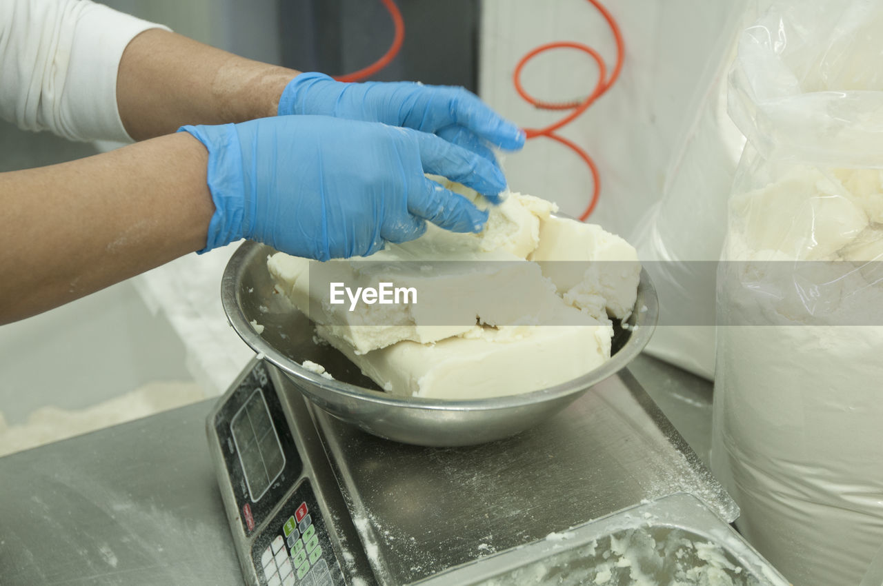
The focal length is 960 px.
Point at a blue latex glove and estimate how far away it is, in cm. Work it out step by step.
Location: (336, 185)
Opposite edges: (208, 179), (502, 187)
Span in the image = √((502 − 208)² + (187 − 179)²) = 294 px
Actual span ≈ 19.5 cm
Distance from the camera = focal length × actual span / span in the image = 960 × 19.5 / 294 = 63.7 cm
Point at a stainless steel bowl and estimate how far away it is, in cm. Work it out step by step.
Location: (380, 404)
Opposite edges: (239, 334), (623, 365)
Span in the image = √((623 − 239)² + (365 − 334)²) = 385 px
Actual span ≈ 24.4 cm
Distance from the camera = focal length × actual span / span in the image = 960 × 24.4 / 385 = 60.8 cm
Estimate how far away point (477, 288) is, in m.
0.65
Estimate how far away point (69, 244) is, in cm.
58.5
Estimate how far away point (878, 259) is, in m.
0.57
